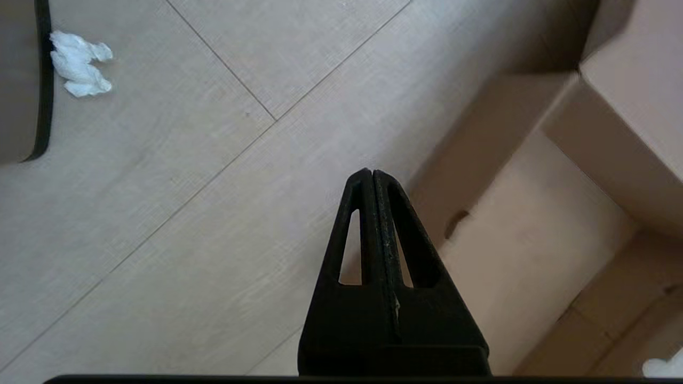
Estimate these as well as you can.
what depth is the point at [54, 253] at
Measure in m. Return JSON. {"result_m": 0.388}
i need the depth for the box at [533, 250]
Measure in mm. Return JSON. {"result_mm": 461}
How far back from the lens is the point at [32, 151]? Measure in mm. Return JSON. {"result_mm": 342}
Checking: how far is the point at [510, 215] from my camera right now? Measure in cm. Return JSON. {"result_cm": 43.5}
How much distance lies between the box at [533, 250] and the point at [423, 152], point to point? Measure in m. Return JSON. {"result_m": 0.205}
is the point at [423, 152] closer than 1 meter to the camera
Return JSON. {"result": true}
